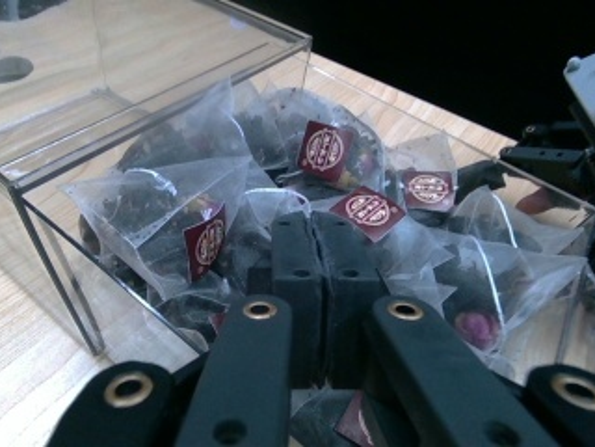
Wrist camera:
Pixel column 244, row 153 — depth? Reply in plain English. Looks like 0.149 m.
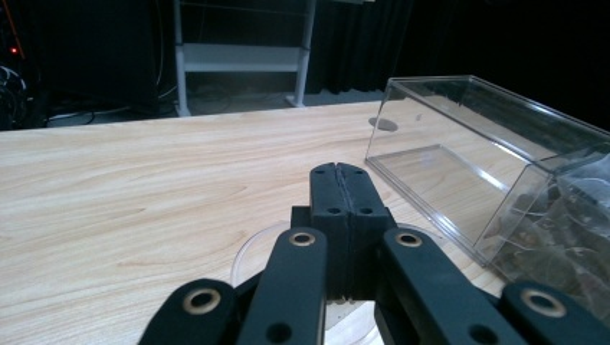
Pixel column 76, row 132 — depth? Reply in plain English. Looks like 0.361 m.
